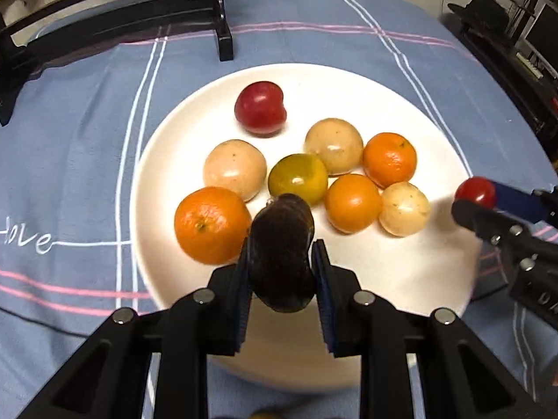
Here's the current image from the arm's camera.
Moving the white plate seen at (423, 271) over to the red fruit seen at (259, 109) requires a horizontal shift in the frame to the left.
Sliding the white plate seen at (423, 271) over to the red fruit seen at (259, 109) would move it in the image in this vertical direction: up.
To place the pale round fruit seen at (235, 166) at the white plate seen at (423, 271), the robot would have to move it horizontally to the right in the image.
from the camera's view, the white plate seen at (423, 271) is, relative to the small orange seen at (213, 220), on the right.
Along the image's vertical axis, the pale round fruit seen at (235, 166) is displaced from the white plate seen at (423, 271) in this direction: up.
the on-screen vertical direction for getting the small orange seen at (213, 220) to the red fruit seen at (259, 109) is up
